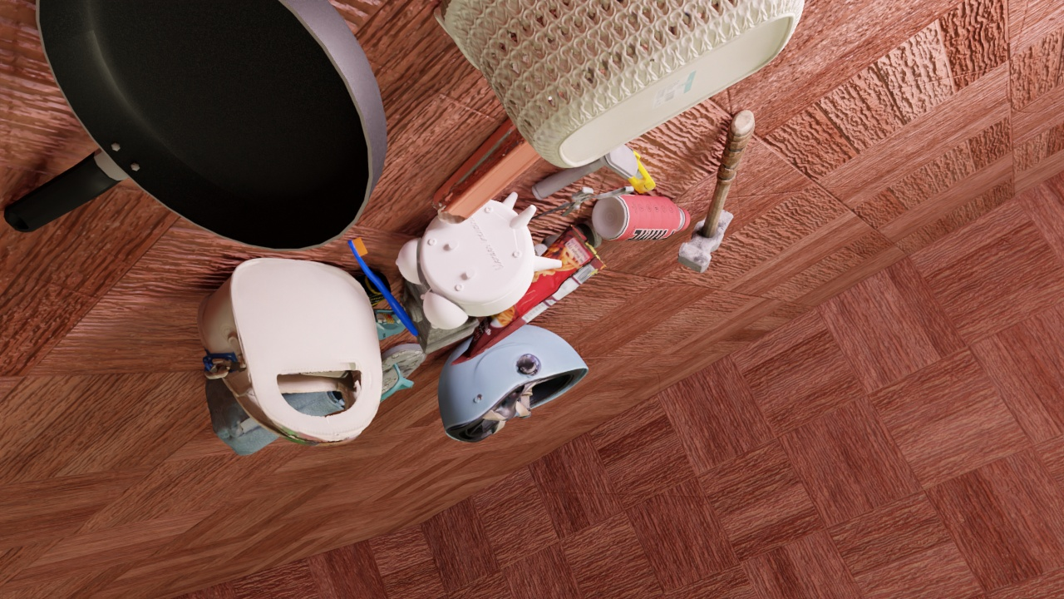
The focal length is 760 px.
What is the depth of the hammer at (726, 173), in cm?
108.1
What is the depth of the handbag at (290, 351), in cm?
81.3
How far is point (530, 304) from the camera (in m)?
0.882
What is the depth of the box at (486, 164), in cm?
77.4
